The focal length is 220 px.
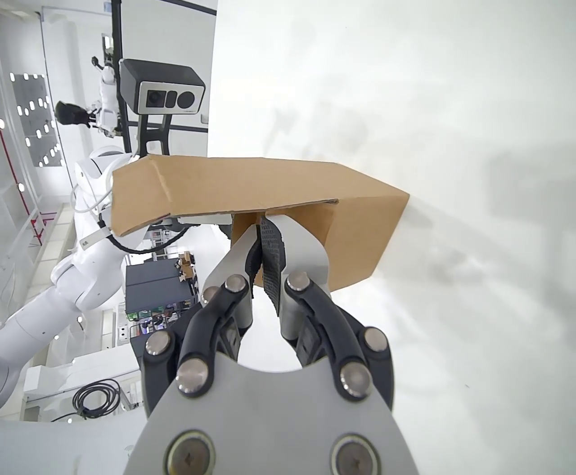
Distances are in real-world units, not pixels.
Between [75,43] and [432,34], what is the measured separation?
776.3 centimetres

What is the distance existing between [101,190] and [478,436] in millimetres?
413

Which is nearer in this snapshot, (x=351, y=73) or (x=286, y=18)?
(x=351, y=73)

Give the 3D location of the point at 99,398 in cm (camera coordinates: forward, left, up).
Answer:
(53.1, 46.1, -43.7)

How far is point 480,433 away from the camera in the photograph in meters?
0.121

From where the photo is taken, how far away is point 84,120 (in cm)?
172.5

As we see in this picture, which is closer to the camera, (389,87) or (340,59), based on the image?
(389,87)

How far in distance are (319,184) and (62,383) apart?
6571 millimetres

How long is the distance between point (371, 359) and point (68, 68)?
25.829 ft

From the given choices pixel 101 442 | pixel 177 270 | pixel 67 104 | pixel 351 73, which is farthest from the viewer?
pixel 177 270

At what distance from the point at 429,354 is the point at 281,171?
0.172m

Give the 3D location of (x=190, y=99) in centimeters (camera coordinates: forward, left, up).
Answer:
(20.4, 8.3, 12.8)

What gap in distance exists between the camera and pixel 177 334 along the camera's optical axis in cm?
7.6

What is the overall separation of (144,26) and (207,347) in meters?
0.859

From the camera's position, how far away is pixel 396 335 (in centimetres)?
17.6

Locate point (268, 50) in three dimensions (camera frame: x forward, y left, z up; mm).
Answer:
(288, 10, 253)

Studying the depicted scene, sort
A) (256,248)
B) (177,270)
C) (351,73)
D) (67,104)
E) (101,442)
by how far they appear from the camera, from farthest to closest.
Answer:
(177,270) > (67,104) > (101,442) > (351,73) > (256,248)

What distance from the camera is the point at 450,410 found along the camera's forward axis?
13.9 cm

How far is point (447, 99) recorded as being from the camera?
0.124m

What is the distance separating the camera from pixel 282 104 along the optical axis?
27.7 centimetres

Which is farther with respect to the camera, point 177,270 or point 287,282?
point 177,270

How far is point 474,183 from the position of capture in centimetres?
11.8

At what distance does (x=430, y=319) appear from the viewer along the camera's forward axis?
15.0 centimetres
